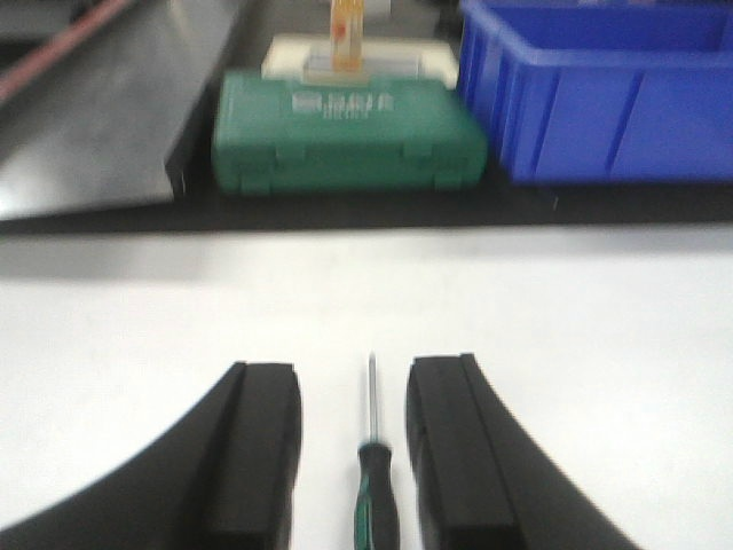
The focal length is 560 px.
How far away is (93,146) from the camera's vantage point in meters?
0.73

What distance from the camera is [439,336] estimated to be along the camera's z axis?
1.832ft

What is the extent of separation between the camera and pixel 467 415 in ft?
0.31

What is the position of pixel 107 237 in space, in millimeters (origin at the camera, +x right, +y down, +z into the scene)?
(-297, -15, 680)

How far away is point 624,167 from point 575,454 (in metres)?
0.43

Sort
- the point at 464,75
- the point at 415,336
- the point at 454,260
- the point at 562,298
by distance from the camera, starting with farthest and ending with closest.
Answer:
the point at 464,75 > the point at 454,260 > the point at 562,298 > the point at 415,336

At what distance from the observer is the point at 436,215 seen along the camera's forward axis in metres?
0.72

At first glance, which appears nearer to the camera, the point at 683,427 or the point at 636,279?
the point at 683,427

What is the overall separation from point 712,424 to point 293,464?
0.51m

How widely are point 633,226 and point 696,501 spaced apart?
395mm

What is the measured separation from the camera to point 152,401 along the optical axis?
1.585 feet

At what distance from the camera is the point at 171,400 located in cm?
48.5

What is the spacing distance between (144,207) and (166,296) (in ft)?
0.49

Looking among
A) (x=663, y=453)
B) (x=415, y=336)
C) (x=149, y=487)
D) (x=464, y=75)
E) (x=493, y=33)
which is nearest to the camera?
(x=149, y=487)

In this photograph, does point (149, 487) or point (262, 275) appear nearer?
point (149, 487)

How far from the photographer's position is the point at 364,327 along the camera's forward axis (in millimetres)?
566

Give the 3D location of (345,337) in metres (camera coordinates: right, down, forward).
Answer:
(-0.009, 0.086, 0.553)

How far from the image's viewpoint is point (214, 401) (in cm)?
9.6

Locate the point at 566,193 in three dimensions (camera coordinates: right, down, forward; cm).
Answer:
(27.7, -7.5, 74.5)

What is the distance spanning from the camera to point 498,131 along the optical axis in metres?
0.76

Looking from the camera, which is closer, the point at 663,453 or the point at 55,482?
the point at 55,482

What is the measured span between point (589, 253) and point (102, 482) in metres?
0.69

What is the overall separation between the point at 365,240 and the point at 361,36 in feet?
1.83
